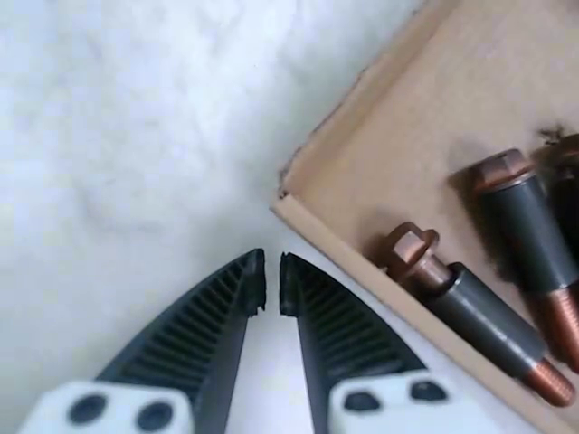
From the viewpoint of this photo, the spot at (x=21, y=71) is 138mm away.
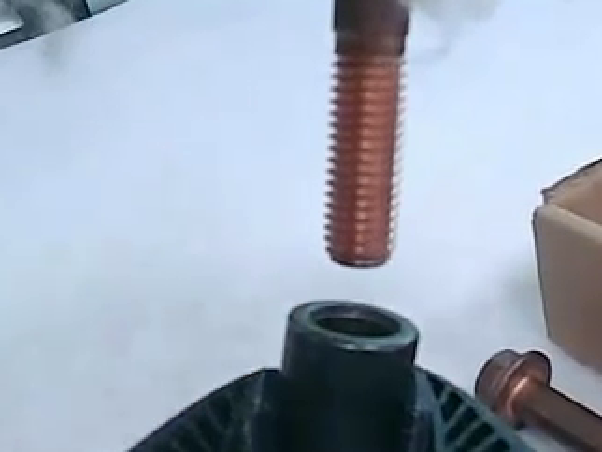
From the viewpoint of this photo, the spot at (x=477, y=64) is 390mm away.
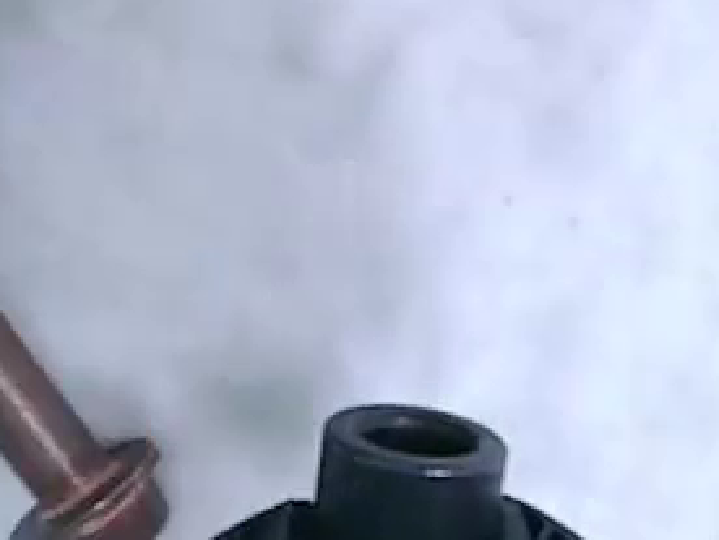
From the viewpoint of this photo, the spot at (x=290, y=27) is 127mm away.
